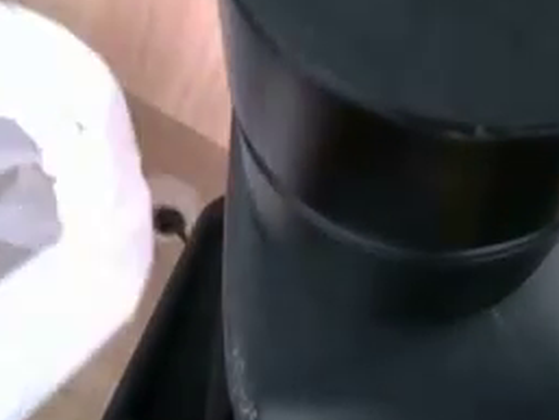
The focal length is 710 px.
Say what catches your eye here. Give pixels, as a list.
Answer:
- black container (477, 57)

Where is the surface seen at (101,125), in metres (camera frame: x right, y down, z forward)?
(-0.099, -0.047, 0.399)

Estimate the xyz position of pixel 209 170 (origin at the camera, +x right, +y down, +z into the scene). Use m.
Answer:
(-0.052, -0.029, 0.539)

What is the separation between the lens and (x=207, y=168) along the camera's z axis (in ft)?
1.77

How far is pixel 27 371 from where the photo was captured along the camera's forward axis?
35.4 centimetres

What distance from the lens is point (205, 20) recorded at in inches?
18.39

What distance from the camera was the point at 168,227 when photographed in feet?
1.65

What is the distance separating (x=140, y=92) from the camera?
20.99 inches

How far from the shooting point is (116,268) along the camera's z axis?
0.42m

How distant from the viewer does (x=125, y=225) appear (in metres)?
0.41

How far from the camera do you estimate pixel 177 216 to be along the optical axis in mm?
513
